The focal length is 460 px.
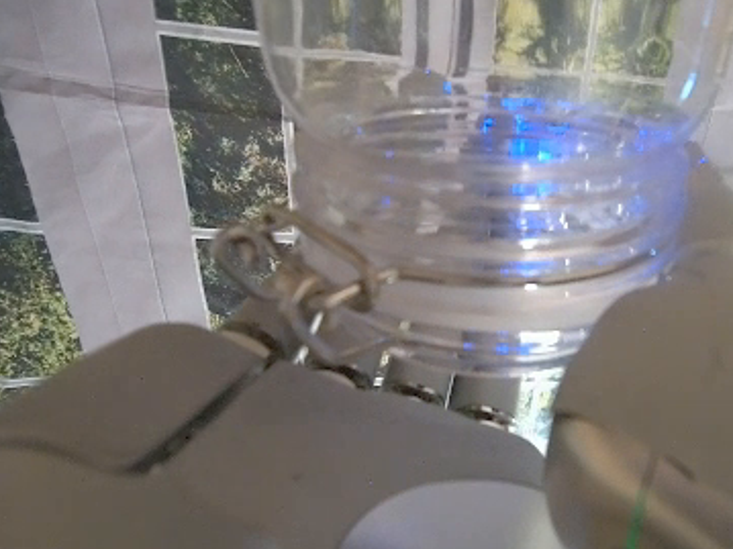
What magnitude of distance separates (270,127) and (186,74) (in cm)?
8.7

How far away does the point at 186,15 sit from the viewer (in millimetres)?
506

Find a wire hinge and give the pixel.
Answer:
(278, 278)

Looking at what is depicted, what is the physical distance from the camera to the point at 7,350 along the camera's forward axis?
69.1cm

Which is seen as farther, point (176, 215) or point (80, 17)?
point (176, 215)

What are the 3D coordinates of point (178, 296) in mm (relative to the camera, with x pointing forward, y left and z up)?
(636, 218, -27)

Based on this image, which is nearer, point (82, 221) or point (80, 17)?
point (80, 17)

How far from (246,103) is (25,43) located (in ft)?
0.65

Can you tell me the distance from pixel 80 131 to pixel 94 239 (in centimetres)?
11.3

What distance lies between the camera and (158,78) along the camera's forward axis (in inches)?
21.00

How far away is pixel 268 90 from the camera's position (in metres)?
0.53

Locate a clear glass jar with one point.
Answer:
(472, 145)

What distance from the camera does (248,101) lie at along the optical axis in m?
0.53

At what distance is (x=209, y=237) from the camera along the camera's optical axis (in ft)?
1.97

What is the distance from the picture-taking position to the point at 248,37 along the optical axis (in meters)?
0.51

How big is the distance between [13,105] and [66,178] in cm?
7.3

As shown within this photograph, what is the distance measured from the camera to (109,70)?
1.759 feet

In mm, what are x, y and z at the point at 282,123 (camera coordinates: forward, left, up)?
(534, 82, 150)
